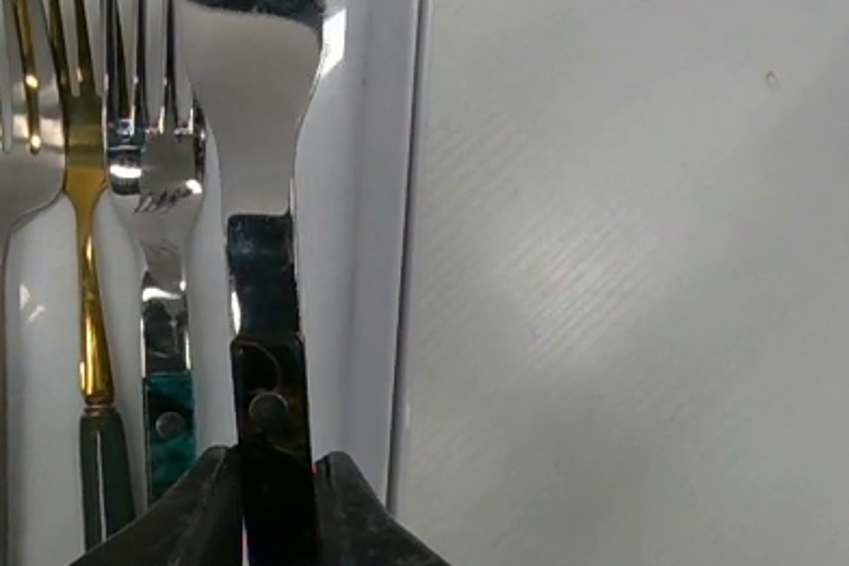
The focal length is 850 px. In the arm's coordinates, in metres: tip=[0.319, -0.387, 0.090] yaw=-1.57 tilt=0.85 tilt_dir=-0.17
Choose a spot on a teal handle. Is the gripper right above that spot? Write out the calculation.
Teal handle: pixel (170, 408)
Spot straight below the gripper: (280, 464)
Gap right in the picture ≈ -0.018 m
Gap up in the picture ≈ 0.004 m
Picture right, in the arm's axes = (cos(yaw), sin(yaw)) = (cos(-1.57), sin(-1.57)) = (0.001, -1.000)
Picture up, in the arm's axes = (-sin(yaw), cos(yaw)) = (1.000, 0.001)
Move = gap right × picture right + gap up × picture up = -0.018 × (0.001, -1.000) + 0.004 × (1.000, 0.001) = (0.004, 0.018) m
Goal = tip + move = (0.319, -0.387) + (0.004, 0.018) = (0.323, -0.369) m
Length of the move = √(0.004² + 0.018²) = 0.018 m
Lined up (within 0.02 m)? 0.018 < 0.02, so yes
